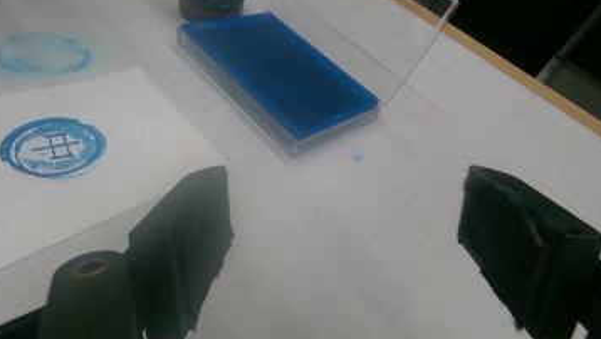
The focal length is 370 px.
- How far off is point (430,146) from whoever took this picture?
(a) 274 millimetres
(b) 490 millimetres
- (a) 274 millimetres
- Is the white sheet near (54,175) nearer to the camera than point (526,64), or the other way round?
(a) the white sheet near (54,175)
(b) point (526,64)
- (a) the white sheet near (54,175)
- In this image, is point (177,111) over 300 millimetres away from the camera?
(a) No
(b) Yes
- (a) No
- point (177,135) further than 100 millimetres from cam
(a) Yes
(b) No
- (a) Yes
